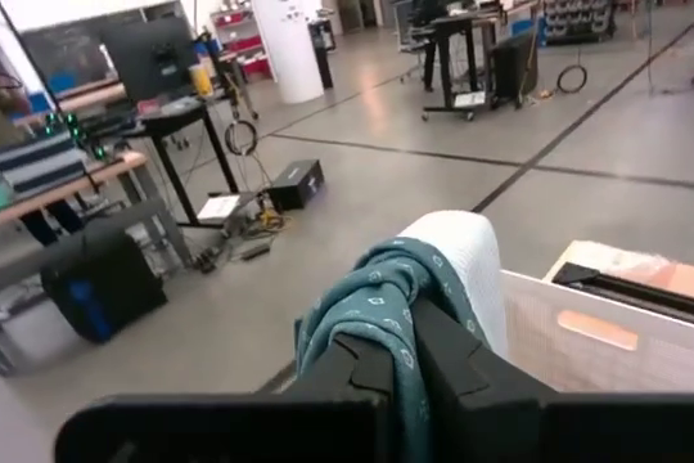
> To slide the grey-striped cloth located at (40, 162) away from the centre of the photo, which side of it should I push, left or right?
right
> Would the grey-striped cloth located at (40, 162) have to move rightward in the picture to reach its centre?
yes
